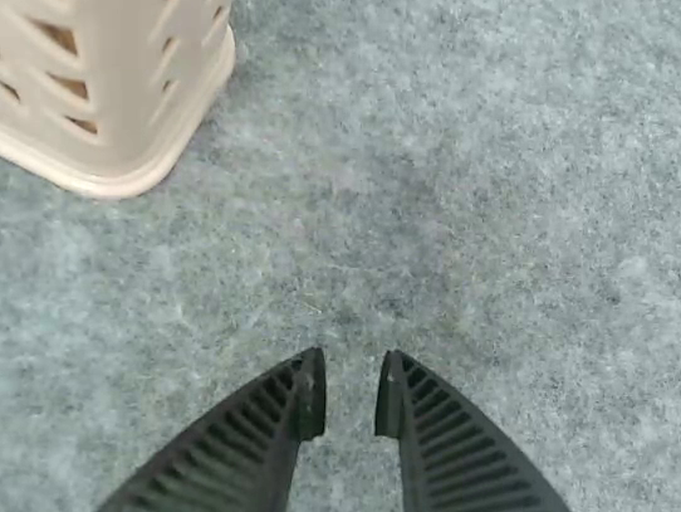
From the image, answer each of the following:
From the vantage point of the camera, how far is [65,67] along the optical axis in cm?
10.9

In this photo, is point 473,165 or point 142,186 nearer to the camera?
point 142,186

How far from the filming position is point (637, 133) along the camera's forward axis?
222 mm

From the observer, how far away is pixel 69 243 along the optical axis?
0.152 meters

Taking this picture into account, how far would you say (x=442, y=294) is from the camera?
6.98 inches

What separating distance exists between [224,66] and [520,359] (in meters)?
0.129

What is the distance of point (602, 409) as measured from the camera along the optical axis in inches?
7.13

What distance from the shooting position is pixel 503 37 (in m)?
0.217

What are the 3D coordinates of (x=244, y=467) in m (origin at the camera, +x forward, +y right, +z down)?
(0.092, -0.015, 0.034)

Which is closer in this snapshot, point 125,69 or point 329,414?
point 125,69

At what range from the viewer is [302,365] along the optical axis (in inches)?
4.89

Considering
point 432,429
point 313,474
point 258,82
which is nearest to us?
point 432,429

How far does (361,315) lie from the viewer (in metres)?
0.168

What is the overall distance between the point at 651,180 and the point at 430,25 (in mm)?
104

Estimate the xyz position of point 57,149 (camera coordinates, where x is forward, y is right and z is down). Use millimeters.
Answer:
(145, -69, -26)

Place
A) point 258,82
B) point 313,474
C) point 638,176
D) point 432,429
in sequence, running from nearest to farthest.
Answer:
1. point 432,429
2. point 313,474
3. point 258,82
4. point 638,176

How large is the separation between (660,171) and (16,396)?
22.8 centimetres

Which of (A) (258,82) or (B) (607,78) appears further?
(B) (607,78)

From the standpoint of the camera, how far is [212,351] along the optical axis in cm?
15.3

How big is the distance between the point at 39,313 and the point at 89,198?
33mm

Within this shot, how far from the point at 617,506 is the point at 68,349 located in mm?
166

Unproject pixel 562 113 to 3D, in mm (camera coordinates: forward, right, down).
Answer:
(214, 85, -54)

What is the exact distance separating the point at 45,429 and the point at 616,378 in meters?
0.169
